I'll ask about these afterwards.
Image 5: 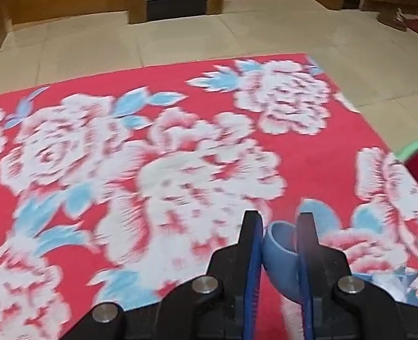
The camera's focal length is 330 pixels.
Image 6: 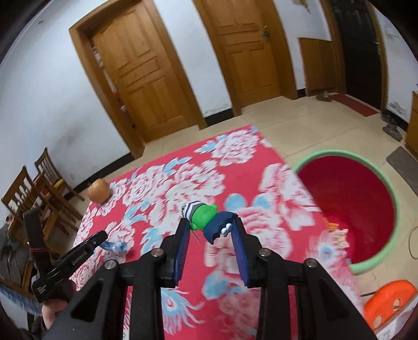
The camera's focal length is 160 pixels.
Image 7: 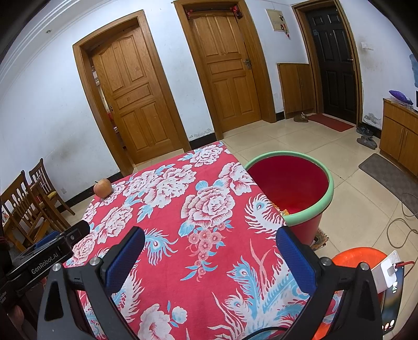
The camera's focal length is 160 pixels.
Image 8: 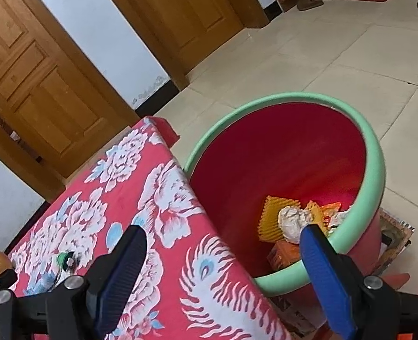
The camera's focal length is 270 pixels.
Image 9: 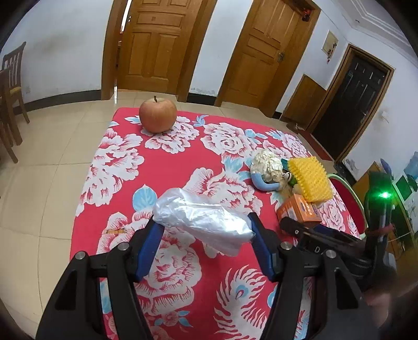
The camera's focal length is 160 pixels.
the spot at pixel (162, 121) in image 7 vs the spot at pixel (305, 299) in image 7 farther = the spot at pixel (162, 121) in image 7
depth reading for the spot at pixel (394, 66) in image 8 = 0.943 meters
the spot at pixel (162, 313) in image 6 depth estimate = 0.148 meters
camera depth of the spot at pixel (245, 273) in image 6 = 0.068 meters
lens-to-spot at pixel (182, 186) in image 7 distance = 0.403 meters
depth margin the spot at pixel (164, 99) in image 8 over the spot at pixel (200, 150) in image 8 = 1.577 meters
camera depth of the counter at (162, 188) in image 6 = 0.333 meters
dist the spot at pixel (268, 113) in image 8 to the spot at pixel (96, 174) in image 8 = 0.317 meters
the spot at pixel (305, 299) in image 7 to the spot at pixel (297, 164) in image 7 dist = 0.361 meters
